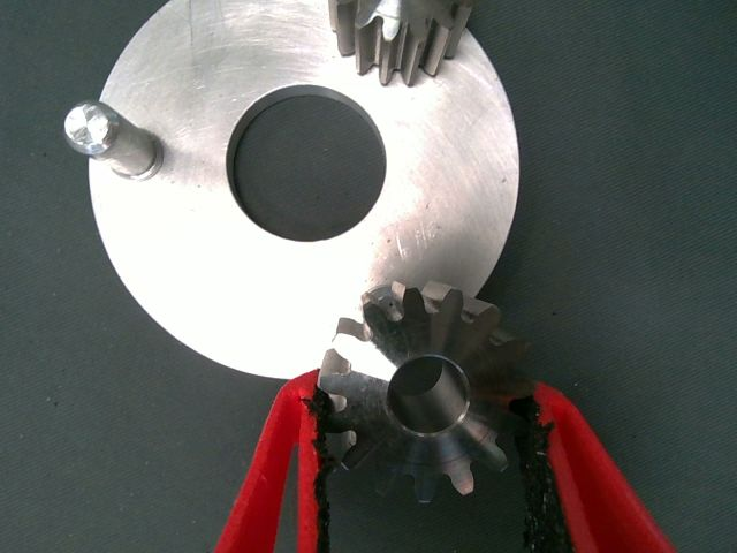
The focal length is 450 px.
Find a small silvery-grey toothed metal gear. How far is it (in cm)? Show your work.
Pixel: (420, 379)
Endpoints: (324, 357), (517, 425)
Span in the image = √((517 − 324)² + (425 − 357)²) = 205 px
Real span ≈ 3.9 cm
Depth = focal length × real span ÷ span in the image = 450 × 3.9 ÷ 205 = 8.6 cm
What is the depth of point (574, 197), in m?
0.149
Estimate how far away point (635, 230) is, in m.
0.150
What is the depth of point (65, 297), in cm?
14.1
